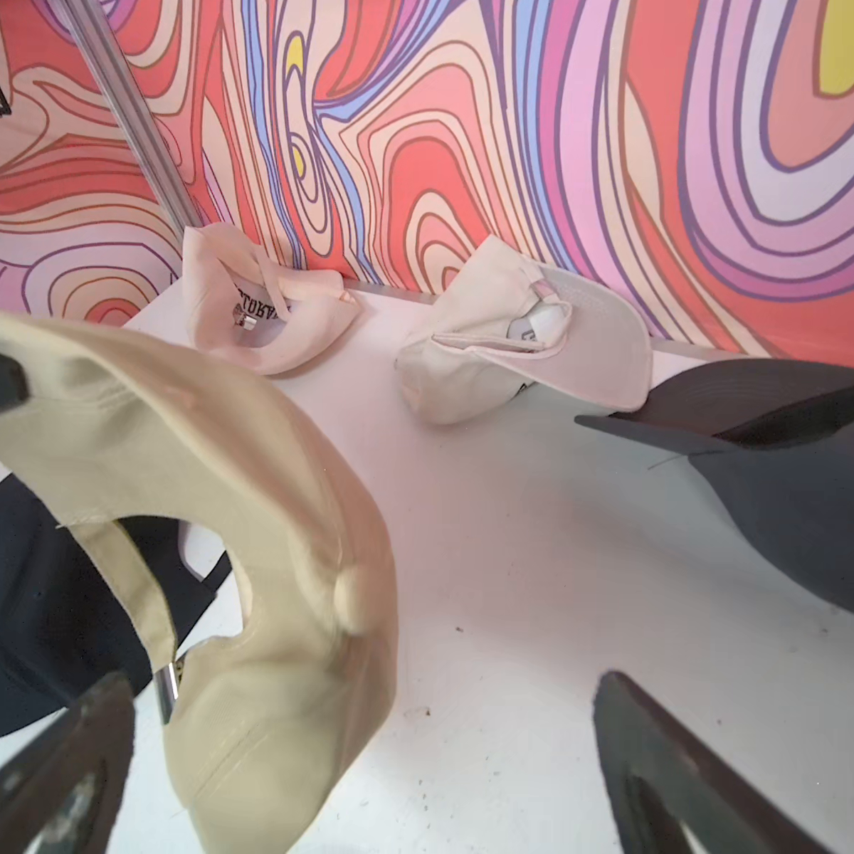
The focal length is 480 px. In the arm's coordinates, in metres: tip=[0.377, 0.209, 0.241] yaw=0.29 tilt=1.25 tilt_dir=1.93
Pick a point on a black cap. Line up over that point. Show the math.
Black cap: at (28, 633)
Going straight down, the gripper lands at: (457, 846)
Error right in the image ≈ -0.259 m
Error up in the image ≈ 0.095 m
Image right, in the arm's axes = (cos(yaw), sin(yaw)) = (cos(0.29), sin(0.29)) = (0.958, 0.286)
Image up, in the arm's axes = (-sin(yaw), cos(yaw)) = (-0.286, 0.958)
Move = error right * image right + error up * image up = -0.259 * (0.958, 0.286) + 0.095 * (-0.286, 0.958) = (-0.275, 0.017) m
Goal = tip + move = (0.377, 0.209) + (-0.275, 0.017) = (0.102, 0.226) m
Distance to move = sqrt((-0.275)^2 + 0.017^2) = 0.276 m
Lined up before moving (within 0.02 m)? 0.276 >= 0.02, so no
